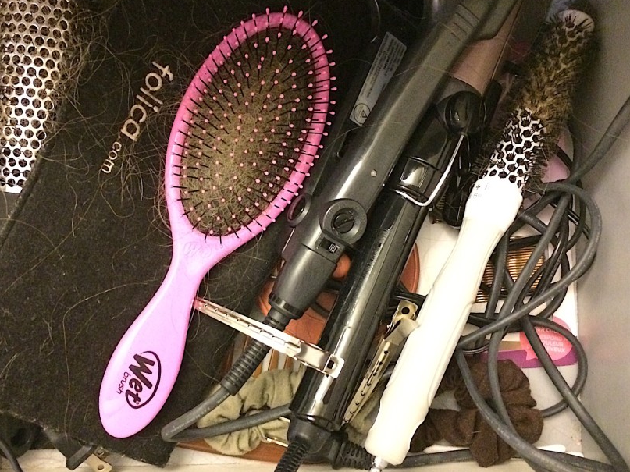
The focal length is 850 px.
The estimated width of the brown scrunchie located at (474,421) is 6.8 centimetres.
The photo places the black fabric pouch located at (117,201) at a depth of 42.1 centimetres.
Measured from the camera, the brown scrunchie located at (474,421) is 43.7 centimetres away.
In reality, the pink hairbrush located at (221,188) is 6.1 centimetres wide.
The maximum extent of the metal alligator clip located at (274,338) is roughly 7.6 centimetres.
